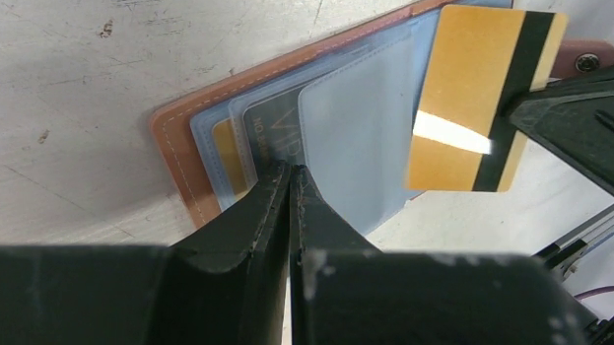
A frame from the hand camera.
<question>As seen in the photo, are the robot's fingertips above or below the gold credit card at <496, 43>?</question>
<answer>Below</answer>
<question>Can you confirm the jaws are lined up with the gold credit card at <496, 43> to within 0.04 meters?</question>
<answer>Nope</answer>
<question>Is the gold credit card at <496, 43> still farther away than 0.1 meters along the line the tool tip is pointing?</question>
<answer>Nope</answer>
